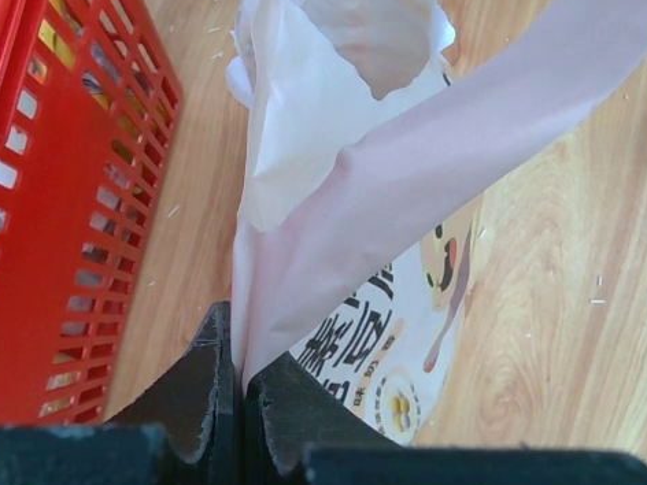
Question: Compare the surface at 69,381 with the surface at 573,173: which one is closer to the camera? Tell me briefly.
Answer: The closer one is the surface at 69,381.

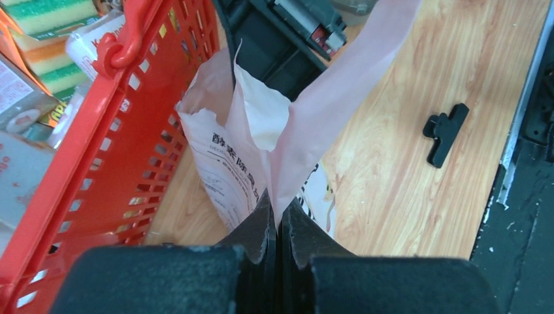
Question: Compare the surface at 204,262 with the surface at 506,21: which one is closer to the camera? Tell me briefly.
Answer: The closer one is the surface at 204,262.

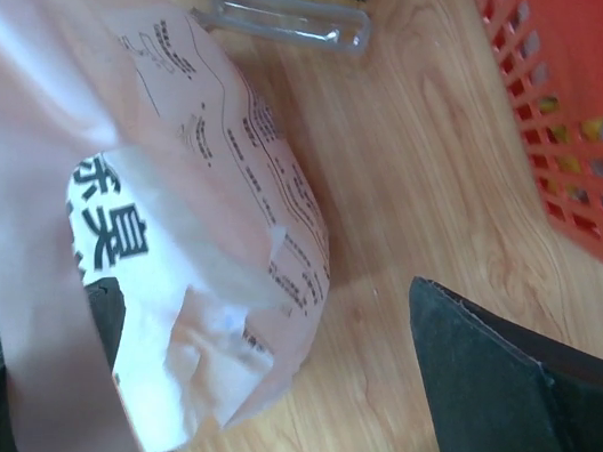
Question: Compare the surface at 427,74 with the surface at 498,380: which one is closer to the camera? Tell me briefly.
Answer: The closer one is the surface at 498,380.

